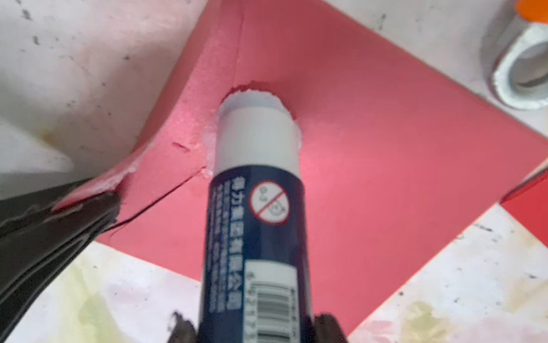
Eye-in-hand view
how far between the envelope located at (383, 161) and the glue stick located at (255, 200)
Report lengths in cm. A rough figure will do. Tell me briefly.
~5 centimeters

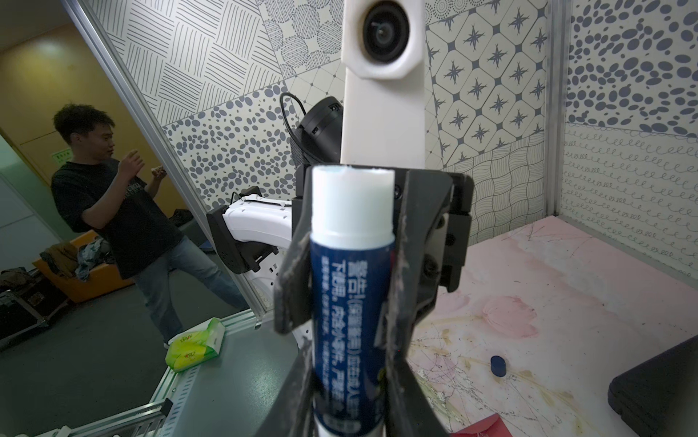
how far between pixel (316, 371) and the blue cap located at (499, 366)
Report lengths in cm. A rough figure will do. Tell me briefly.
~54 centimeters

